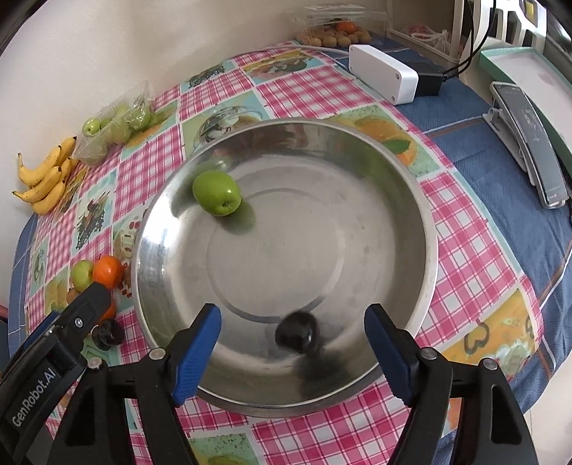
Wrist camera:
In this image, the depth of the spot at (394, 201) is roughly 159 millimetres.
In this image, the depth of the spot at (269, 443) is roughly 114 millimetres.
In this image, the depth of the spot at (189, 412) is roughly 134 millimetres.
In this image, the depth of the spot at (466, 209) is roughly 159 millimetres.
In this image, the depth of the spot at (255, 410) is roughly 105 millimetres.
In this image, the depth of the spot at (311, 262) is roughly 171 millimetres.
